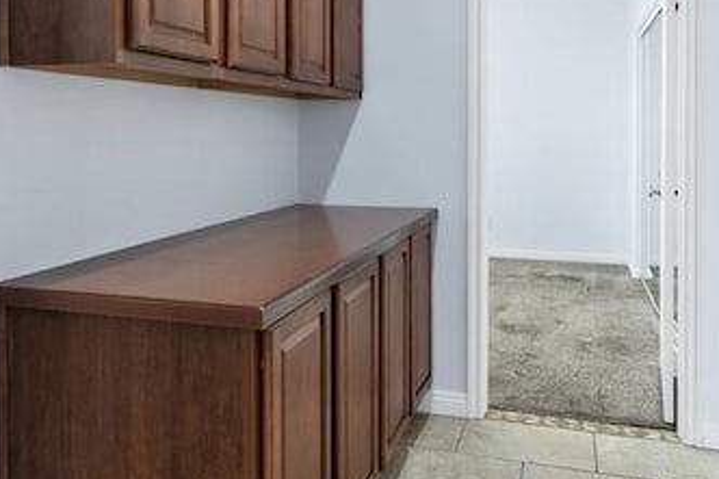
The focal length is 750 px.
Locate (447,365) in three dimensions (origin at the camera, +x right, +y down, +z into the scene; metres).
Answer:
(0.37, 0.54, 3.36)

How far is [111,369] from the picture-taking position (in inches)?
60.9

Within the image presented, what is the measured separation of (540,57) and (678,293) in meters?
4.35

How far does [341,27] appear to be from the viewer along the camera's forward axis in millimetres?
2965

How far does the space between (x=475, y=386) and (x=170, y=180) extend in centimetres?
166

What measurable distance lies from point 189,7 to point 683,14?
2.07m

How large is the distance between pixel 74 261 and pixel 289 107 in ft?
5.33

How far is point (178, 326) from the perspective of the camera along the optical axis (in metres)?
1.50

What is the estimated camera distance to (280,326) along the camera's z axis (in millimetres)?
1540

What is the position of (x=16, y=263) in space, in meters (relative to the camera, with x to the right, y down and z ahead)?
(-0.78, 0.05, 1.67)

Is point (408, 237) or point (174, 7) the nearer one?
point (174, 7)

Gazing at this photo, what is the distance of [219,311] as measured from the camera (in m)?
1.45

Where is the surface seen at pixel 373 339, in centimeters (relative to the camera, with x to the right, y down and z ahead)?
(4, 30, 235)

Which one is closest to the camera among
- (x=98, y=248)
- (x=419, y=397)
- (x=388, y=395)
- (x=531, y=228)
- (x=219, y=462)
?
(x=219, y=462)

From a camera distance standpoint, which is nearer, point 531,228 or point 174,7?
point 174,7

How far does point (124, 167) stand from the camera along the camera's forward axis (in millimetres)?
2105

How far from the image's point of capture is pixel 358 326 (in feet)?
7.10

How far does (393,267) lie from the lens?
8.45 feet

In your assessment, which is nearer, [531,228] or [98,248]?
[98,248]

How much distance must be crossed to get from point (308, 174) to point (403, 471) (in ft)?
4.48

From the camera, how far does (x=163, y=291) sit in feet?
5.13

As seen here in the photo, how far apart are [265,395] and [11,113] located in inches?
33.5

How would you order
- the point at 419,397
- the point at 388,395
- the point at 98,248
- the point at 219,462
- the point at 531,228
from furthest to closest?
the point at 531,228 → the point at 419,397 → the point at 388,395 → the point at 98,248 → the point at 219,462
